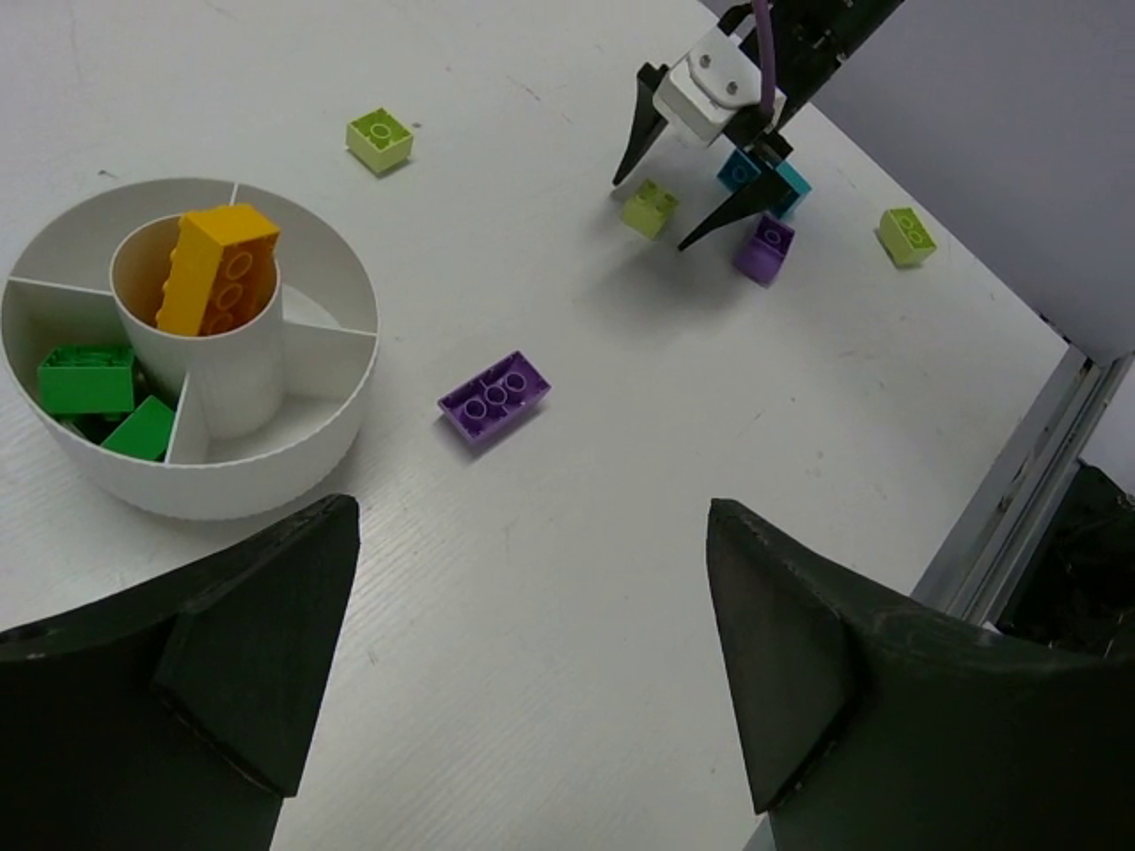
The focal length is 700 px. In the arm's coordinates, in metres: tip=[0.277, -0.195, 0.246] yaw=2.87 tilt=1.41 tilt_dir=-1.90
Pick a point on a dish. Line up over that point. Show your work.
Dish: at (233, 488)
Spot straight below the gripper: (399, 686)
Offset right in the image ≈ -0.086 m
Offset up in the image ≈ 0.064 m
Image right, in the arm's axes = (cos(yaw), sin(yaw)) = (cos(2.87), sin(2.87)) = (-0.963, 0.268)
Image up, in the arm's axes = (-sin(yaw), cos(yaw)) = (-0.268, -0.963)
Move = offset right × image right + offset up × image up = -0.086 × (-0.963, 0.268) + 0.064 × (-0.268, -0.963) = (0.066, -0.085) m
New position = tip + move = (0.277, -0.195) + (0.066, -0.085) = (0.343, -0.280) m
Length of the move = √(0.066² + (-0.085)²) = 0.108 m
Already lined up (within 0.02 m)? 0.108 ≥ 0.02, so no
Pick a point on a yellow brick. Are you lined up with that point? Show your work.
Yellow brick: at (222, 266)
Spot straight below the gripper: (399, 686)
Offset right in the image ≈ -0.098 m
Offset up in the image ≈ 0.126 m
Image right, in the arm's axes = (cos(yaw), sin(yaw)) = (cos(2.87), sin(2.87)) = (-0.963, 0.268)
Image up, in the arm's axes = (-sin(yaw), cos(yaw)) = (-0.268, -0.963)
Move = offset right × image right + offset up × image up = -0.098 × (-0.963, 0.268) + 0.126 × (-0.268, -0.963) = (0.061, -0.148) m
New position = tip + move = (0.277, -0.195) + (0.061, -0.148) = (0.338, -0.343) m
Length of the move = √(0.061² + (-0.148)²) = 0.160 m
Lined up (within 0.02 m)? 0.160 ≥ 0.02, so no
